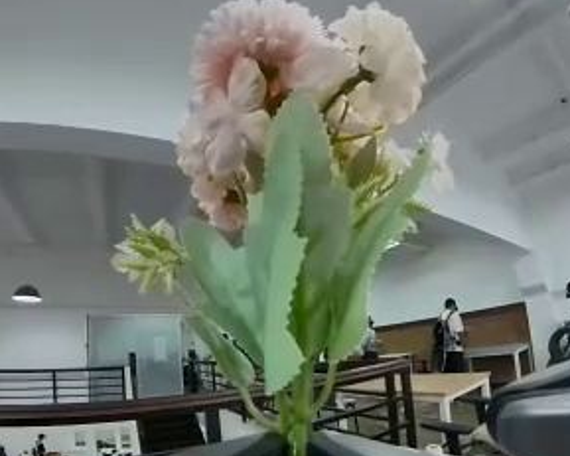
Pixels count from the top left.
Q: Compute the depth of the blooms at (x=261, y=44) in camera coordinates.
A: About 0.12 m.
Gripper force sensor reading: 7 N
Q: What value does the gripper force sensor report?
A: 7 N
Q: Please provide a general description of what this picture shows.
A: The picture shows a bunch of pale pink and white flowers with green leaves in the foreground of a large indoor space with railings, tables and a person in the background.
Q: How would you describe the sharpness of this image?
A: The image is somewhat soft, and fine details in the background are indistinct.
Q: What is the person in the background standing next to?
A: The person is standing next to a table.
